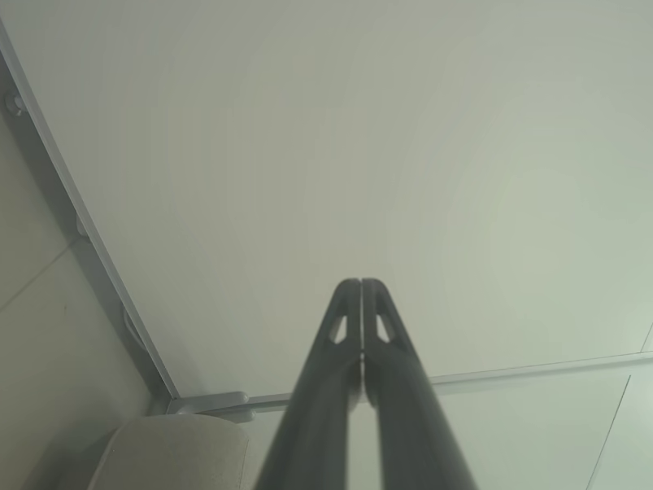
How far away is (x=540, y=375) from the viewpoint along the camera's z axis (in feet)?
3.044

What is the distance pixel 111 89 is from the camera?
24.49 inches

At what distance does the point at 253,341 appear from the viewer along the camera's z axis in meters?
0.873

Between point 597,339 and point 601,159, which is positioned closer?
point 601,159

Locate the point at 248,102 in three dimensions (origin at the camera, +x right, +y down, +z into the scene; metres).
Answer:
(-0.118, -0.218, 0.631)

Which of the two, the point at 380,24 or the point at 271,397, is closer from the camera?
the point at 380,24

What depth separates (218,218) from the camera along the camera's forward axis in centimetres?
72.7

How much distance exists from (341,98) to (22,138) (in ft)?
1.655

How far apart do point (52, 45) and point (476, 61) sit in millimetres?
620

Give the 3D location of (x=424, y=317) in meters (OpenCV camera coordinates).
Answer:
(0.218, 0.159, 0.852)

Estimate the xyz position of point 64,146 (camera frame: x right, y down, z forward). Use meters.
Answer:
(-0.412, -0.155, 0.664)

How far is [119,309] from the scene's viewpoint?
0.824 m

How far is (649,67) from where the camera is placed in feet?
1.959

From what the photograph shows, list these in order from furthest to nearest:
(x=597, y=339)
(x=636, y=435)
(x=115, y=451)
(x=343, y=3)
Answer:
(x=636, y=435), (x=597, y=339), (x=115, y=451), (x=343, y=3)

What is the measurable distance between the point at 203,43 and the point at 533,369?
977 mm

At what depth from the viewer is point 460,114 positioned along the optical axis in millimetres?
639

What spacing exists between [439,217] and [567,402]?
27.16 inches

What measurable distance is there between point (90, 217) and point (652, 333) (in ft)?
4.057

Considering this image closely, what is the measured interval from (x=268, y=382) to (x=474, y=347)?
49.5cm

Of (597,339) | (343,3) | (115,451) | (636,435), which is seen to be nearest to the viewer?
(343,3)

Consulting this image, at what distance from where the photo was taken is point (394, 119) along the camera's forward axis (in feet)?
2.108

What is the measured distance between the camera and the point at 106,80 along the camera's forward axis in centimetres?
61.7

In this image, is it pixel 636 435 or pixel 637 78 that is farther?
pixel 636 435
